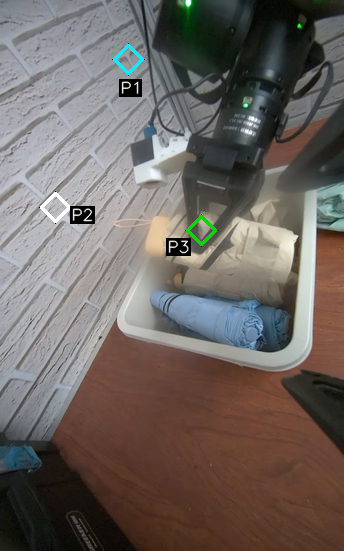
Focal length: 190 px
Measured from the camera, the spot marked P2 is 0.409 meters away.
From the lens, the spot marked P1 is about 0.534 meters away.
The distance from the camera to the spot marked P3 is 0.226 meters.
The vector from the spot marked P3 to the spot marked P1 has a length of 0.651 meters.
